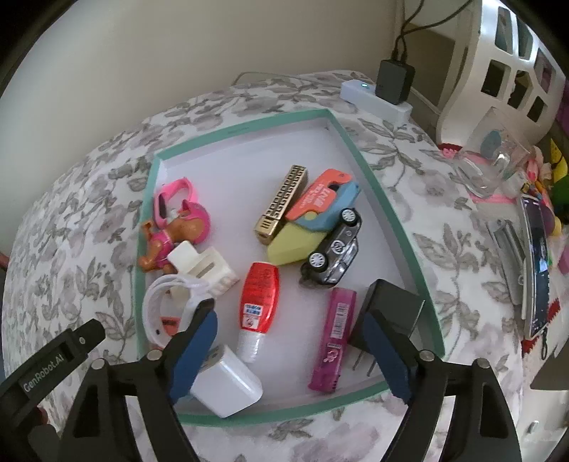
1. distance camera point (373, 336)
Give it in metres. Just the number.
0.093
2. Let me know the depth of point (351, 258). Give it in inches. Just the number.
6.1
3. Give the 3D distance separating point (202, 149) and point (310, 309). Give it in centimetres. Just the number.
22.8
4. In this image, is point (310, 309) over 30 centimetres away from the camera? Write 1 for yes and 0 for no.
0
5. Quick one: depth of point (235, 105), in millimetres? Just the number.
303
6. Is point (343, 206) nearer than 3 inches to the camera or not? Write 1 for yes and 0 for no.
0
